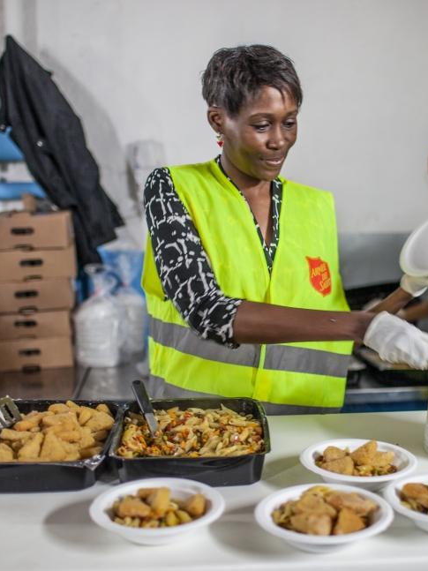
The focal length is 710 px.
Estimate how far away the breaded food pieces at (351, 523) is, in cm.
131.8
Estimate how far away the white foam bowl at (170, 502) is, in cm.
136.2
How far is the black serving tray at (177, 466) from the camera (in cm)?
152.1
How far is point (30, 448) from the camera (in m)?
1.547
